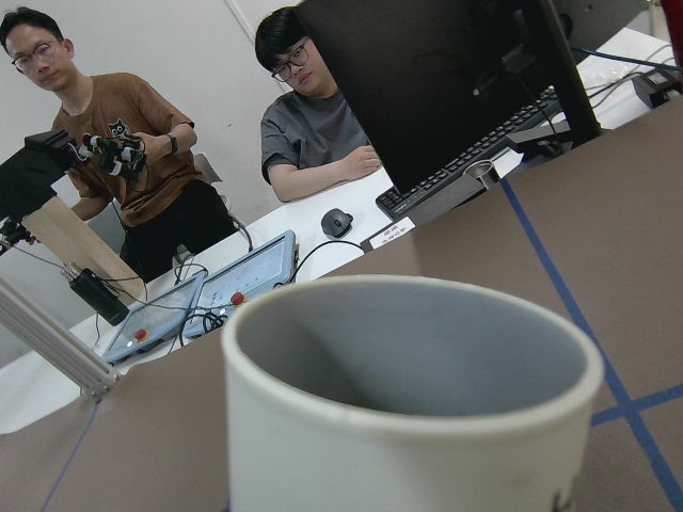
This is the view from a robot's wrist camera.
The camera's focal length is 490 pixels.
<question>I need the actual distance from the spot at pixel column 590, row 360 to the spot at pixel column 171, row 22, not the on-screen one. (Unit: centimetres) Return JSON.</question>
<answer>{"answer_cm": 264.2}</answer>
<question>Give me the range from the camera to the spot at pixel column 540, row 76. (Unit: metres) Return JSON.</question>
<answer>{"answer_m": 0.773}</answer>
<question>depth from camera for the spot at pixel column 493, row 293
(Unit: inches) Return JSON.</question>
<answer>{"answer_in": 5.3}</answer>
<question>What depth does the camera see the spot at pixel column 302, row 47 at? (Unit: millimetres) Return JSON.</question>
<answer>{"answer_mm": 1377}</answer>
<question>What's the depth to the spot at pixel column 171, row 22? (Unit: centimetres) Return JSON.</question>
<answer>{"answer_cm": 233.6}</answer>
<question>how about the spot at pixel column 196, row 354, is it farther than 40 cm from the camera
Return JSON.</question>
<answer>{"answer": true}</answer>
